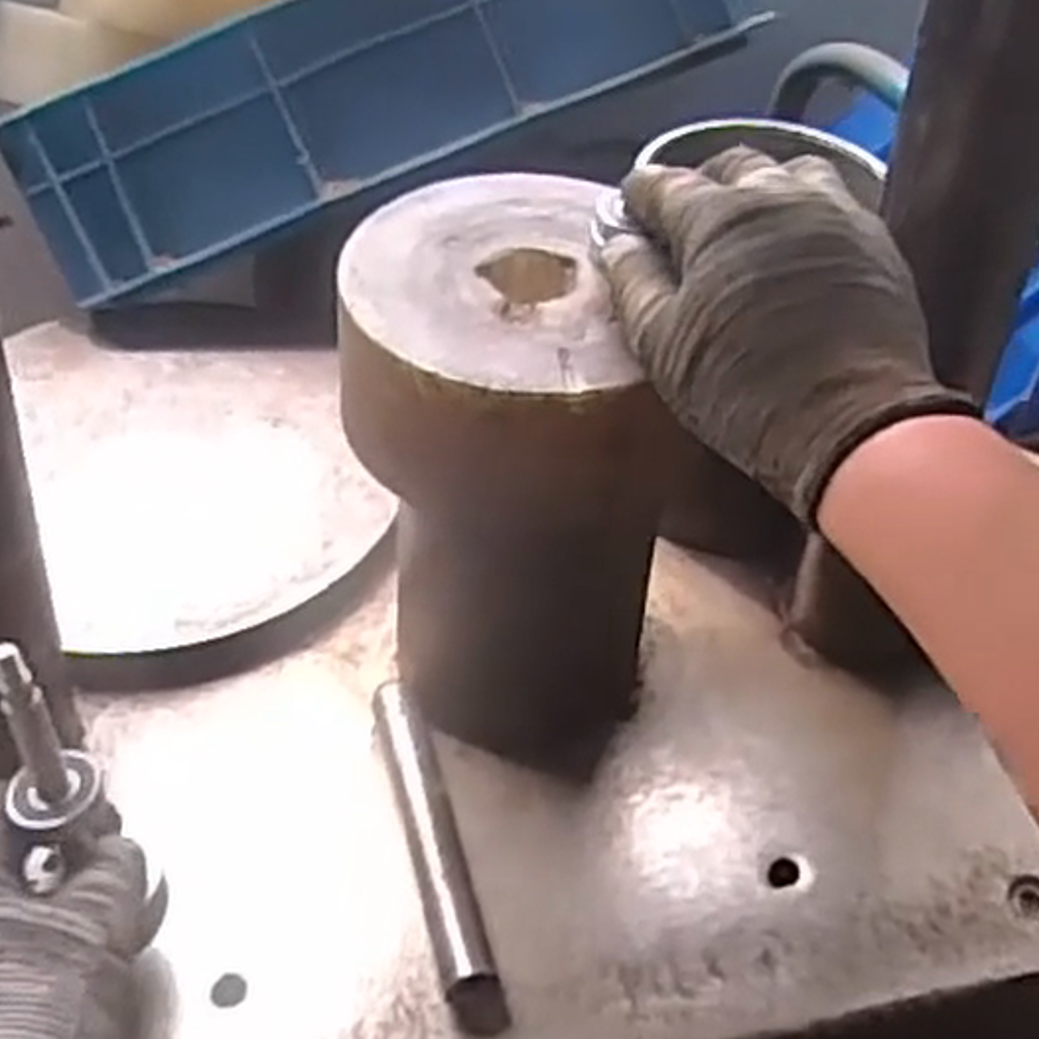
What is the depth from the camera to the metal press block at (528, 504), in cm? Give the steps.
Edge pixels: (452, 177), (581, 755)
Physical size parallel to the image plane ≈ 25.1 cm
Size in the image = sqrt((581 - 452)^2 + (755 - 177)^2) = 592 px
Focal length ≈ 1410 px
Distance from the camera = focal length * physical size / size in the image = 1410 * 25.1 / 592 = 59.8 cm
